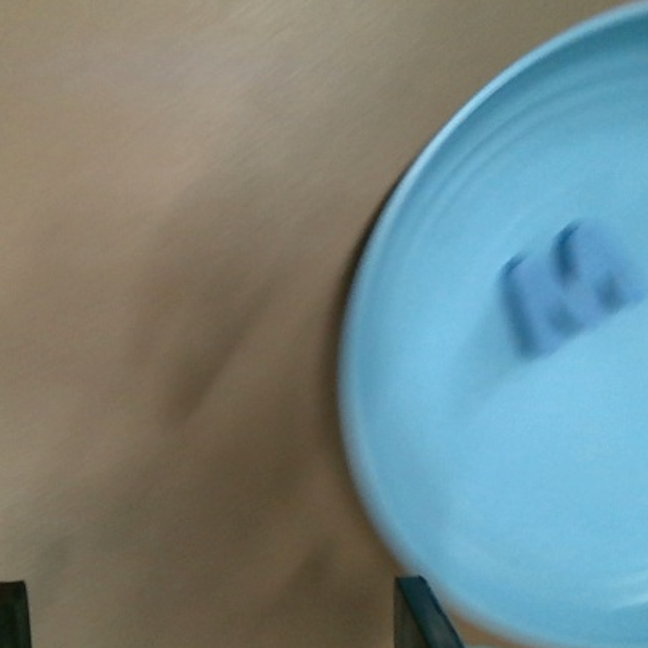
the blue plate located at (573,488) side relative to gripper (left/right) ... Right
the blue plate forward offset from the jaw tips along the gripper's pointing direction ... 4.8 centimeters
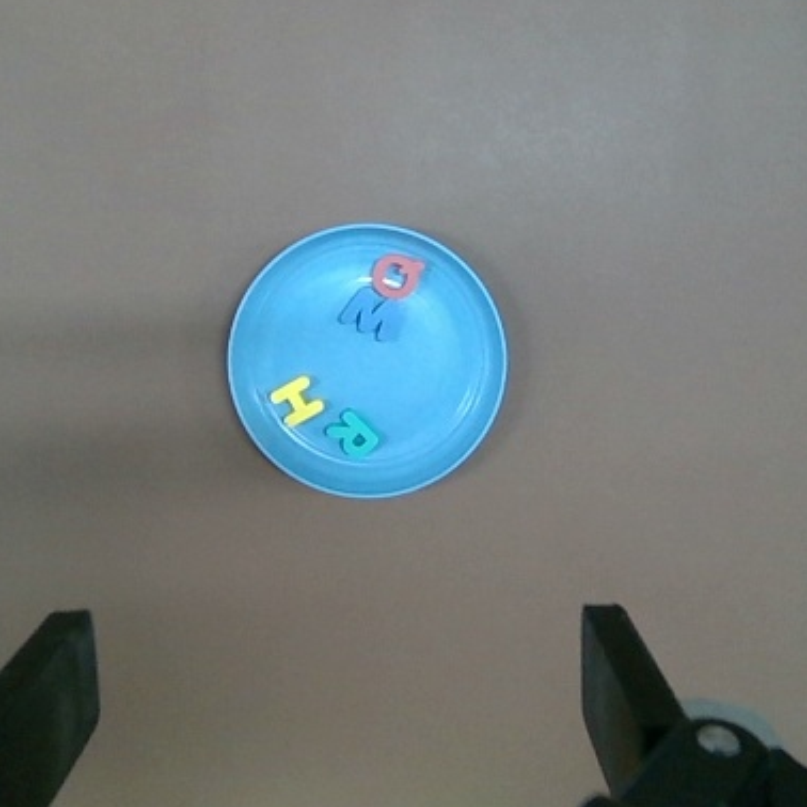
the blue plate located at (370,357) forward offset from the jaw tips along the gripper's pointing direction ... 44.4 centimeters
